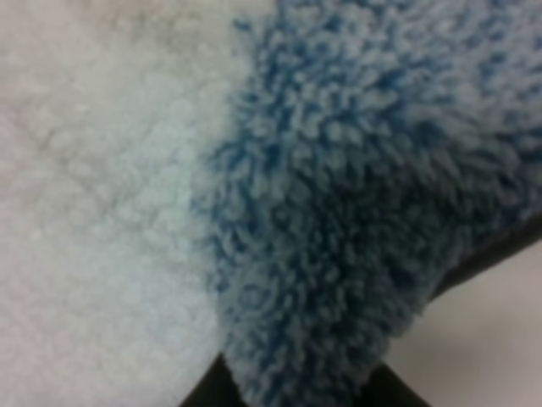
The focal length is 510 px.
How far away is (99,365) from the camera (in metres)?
0.114

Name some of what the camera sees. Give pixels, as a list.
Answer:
- towel [255, 170]

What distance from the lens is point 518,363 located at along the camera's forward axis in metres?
0.098

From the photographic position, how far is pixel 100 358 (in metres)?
0.114
